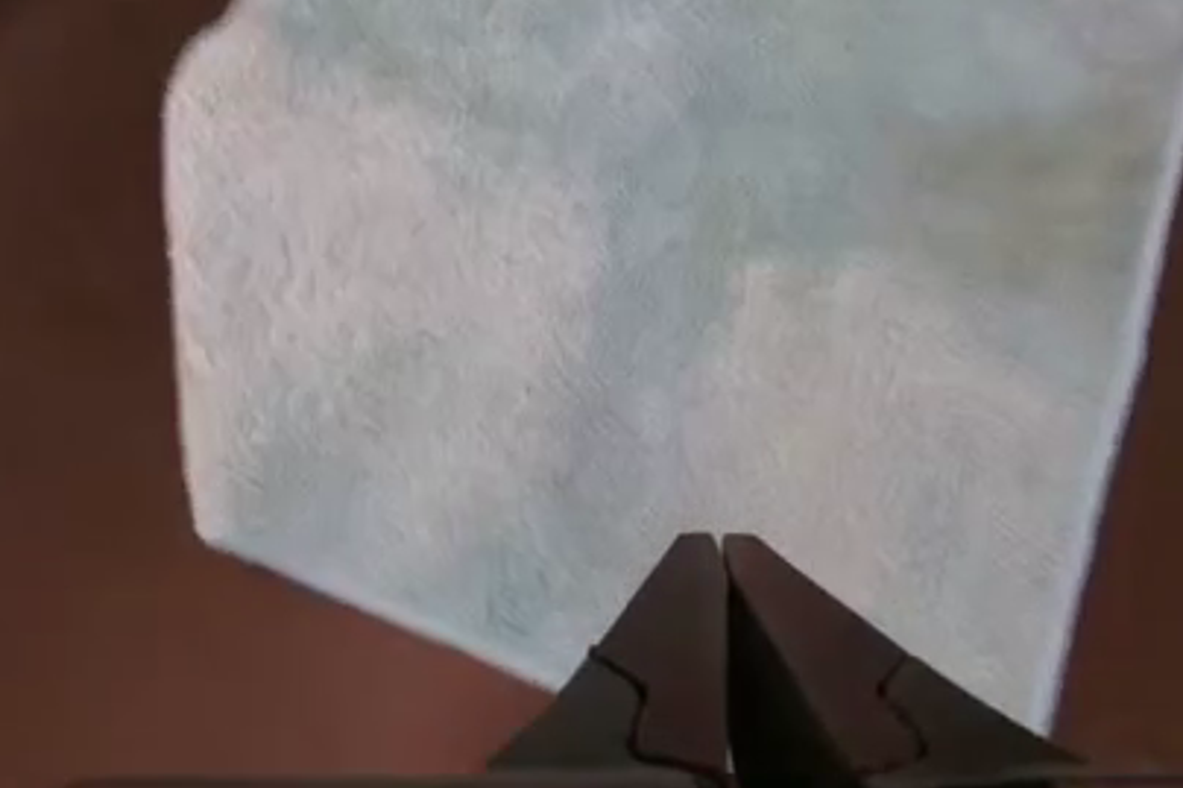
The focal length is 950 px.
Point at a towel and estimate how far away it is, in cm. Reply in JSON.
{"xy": [686, 265], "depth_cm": 27.7}
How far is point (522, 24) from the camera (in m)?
0.302
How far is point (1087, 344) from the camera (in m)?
0.273
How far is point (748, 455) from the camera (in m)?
0.259
